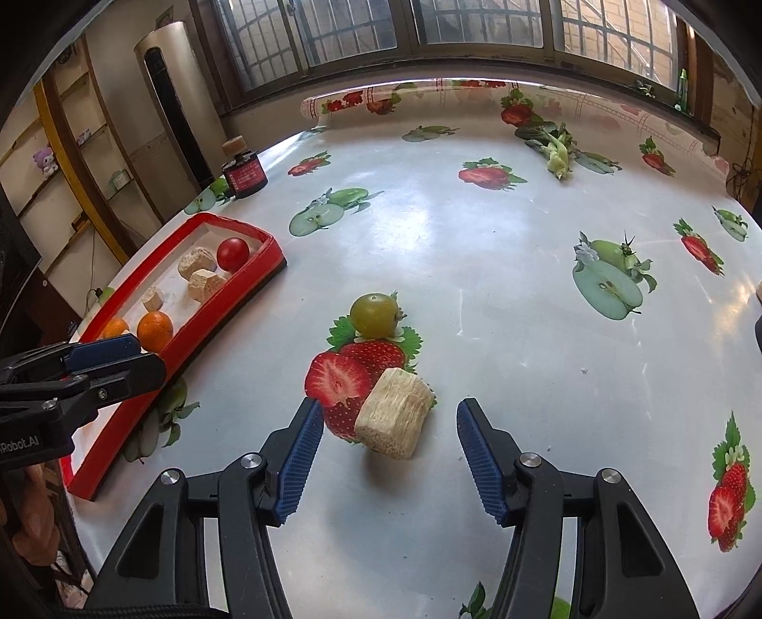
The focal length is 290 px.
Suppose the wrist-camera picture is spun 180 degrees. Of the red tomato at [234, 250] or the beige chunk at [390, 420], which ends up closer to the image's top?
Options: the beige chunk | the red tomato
the beige chunk
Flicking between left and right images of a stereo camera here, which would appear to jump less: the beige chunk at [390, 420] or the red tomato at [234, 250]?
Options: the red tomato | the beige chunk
the red tomato
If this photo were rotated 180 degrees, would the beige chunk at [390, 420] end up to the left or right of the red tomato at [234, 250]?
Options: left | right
left
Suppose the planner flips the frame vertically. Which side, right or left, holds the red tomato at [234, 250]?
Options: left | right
left
